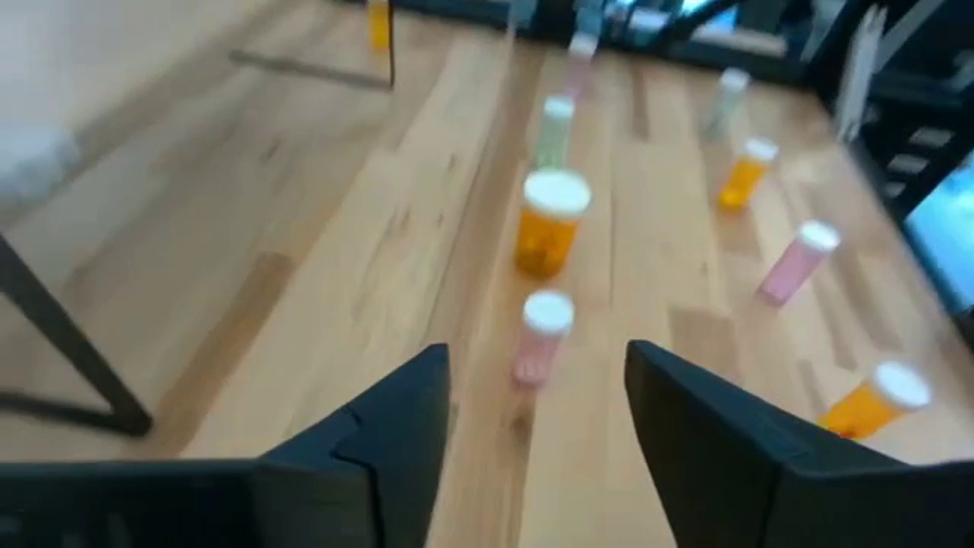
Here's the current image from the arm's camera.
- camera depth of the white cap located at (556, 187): 33.1 centimeters
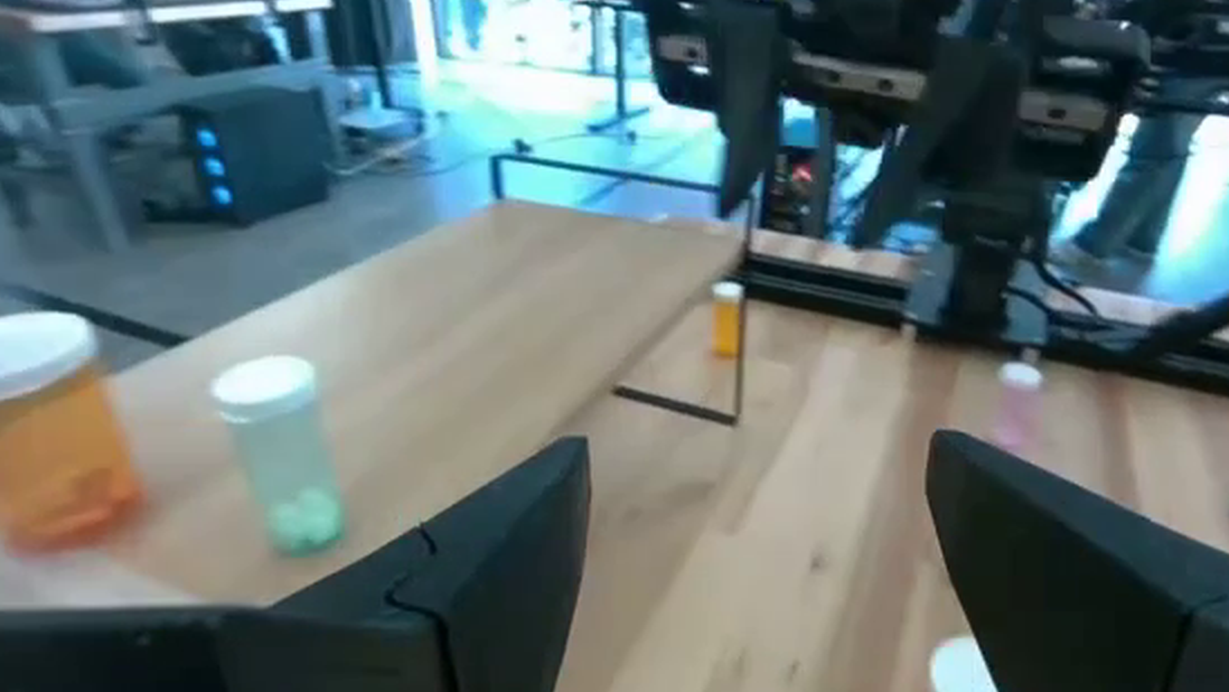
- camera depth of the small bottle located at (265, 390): 21.8 centimeters
